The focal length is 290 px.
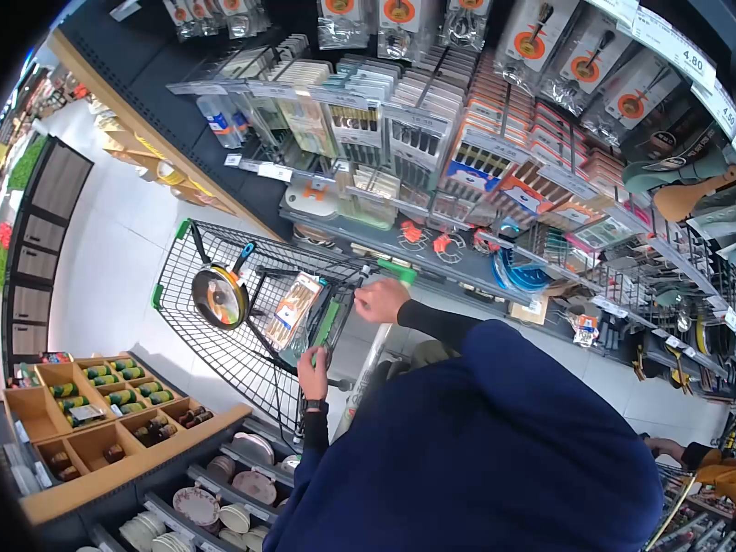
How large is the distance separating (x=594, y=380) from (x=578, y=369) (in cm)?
26.1

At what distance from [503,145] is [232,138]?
709mm

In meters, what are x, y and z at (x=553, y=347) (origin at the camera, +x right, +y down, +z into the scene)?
(1.104, 0.424, 1.402)

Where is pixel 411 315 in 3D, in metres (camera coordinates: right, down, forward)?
(0.084, 0.078, 0.548)

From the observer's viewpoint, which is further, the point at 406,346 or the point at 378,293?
the point at 406,346

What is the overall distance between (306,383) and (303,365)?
45mm

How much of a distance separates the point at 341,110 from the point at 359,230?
2.423 ft

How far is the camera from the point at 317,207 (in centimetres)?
122.5

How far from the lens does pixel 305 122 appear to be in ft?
1.857

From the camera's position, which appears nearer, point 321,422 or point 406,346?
point 321,422

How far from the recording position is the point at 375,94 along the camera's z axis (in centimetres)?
43.2

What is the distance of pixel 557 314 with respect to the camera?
133.2cm

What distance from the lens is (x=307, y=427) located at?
52.8 centimetres

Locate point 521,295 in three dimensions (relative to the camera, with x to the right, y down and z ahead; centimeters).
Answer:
(68.0, 8.3, 113.3)

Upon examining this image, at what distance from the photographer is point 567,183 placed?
337mm

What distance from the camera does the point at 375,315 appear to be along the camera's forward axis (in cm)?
56.2

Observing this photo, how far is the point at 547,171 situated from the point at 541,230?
557 millimetres

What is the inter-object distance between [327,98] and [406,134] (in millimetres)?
167

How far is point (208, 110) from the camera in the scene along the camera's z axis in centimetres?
56.4

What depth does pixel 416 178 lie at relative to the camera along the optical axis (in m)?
0.669
